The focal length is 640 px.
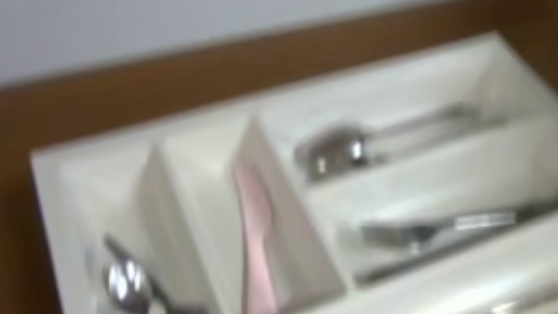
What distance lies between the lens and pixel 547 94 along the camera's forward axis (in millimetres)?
546

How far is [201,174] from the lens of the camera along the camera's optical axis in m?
0.562

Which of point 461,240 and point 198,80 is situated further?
point 198,80

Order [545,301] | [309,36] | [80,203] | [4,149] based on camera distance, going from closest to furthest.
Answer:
[545,301] < [80,203] < [4,149] < [309,36]

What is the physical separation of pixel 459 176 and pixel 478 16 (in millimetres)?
287

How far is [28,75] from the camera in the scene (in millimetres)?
683

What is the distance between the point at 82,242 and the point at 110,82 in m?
0.232

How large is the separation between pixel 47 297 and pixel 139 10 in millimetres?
308

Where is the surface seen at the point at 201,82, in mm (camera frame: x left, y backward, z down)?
(73, -669, -73)

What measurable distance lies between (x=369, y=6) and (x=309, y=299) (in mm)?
405

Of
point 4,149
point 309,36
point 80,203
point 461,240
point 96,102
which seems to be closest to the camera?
point 461,240

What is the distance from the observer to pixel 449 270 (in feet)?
1.399

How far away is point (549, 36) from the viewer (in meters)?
0.703

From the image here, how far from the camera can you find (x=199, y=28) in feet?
2.315

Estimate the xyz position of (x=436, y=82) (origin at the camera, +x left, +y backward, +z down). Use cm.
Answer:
(-15.0, -59.6, -7.1)

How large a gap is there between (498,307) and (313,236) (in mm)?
149

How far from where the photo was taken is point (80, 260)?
0.455 metres

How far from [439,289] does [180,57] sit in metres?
0.392

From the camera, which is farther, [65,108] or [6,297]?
[65,108]

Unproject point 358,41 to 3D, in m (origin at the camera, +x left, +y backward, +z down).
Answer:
(-0.090, -0.709, -0.127)

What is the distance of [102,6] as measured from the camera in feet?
2.165

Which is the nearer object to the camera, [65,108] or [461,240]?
[461,240]

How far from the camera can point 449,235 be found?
498mm
